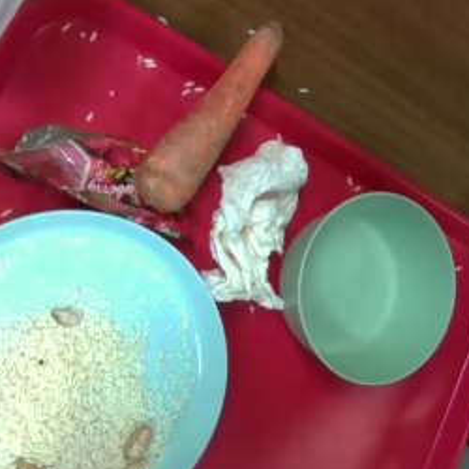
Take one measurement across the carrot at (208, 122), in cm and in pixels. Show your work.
Actual span ≈ 13.1 cm
Edge pixels: (150, 203), (279, 25)
Span in the image = √((279 − 150)² + (203 − 25)²) = 220 px
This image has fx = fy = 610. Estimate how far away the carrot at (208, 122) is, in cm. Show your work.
Distance = focal length × actual span / span in the image = 610 × 13.1 / 220 = 36.3 cm
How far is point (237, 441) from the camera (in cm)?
39.5
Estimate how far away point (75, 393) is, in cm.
34.7
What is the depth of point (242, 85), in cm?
34.9
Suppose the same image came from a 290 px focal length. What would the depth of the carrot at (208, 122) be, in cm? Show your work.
Distance = focal length × actual span / span in the image = 290 × 13.1 / 220 = 17.3 cm
